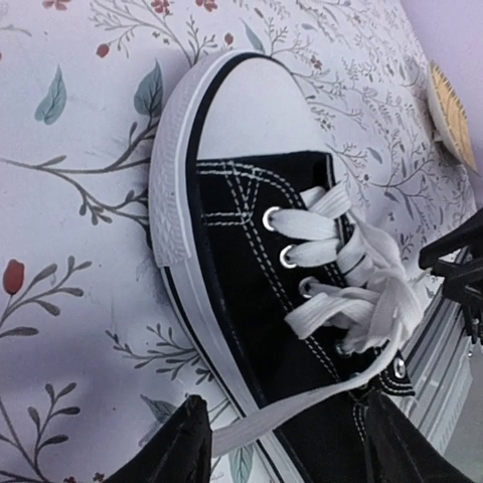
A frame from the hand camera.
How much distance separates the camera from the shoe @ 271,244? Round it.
The shoe @ 271,244 sits about 13 cm away.
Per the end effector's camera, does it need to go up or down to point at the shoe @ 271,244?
Shift up.
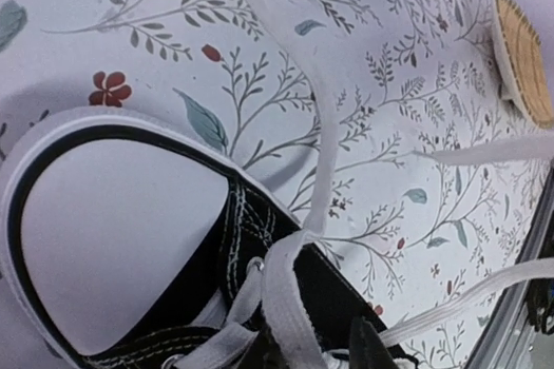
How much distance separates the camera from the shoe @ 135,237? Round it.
The shoe @ 135,237 sits about 8 cm away.
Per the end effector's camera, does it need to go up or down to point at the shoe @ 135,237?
Shift up.
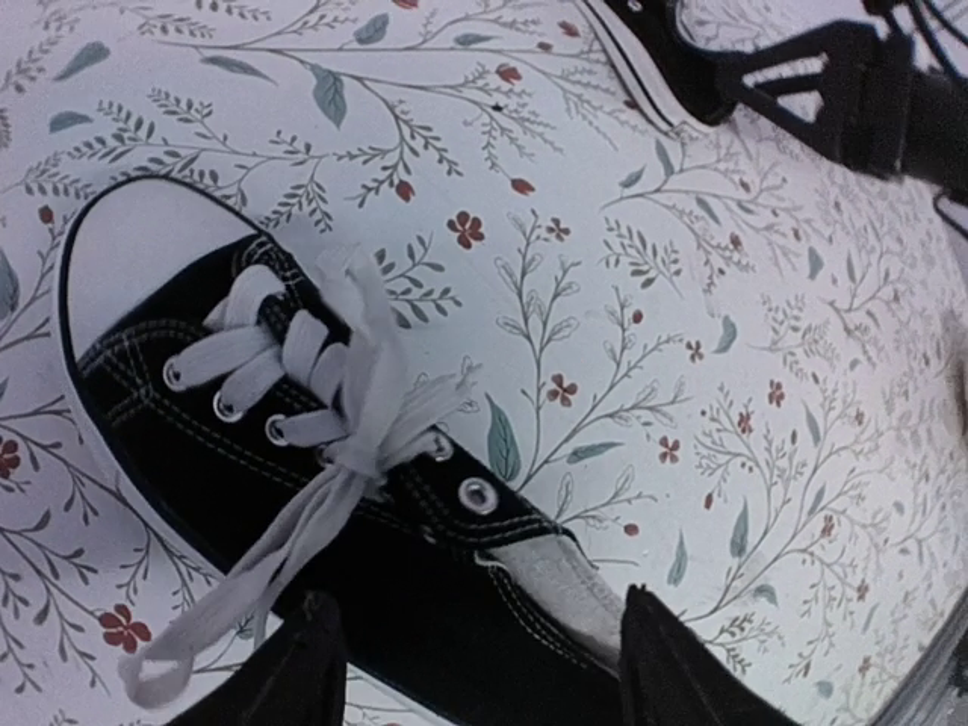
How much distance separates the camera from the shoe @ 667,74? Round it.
The shoe @ 667,74 sits about 27 cm away.
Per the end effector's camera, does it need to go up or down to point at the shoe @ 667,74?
Shift up.
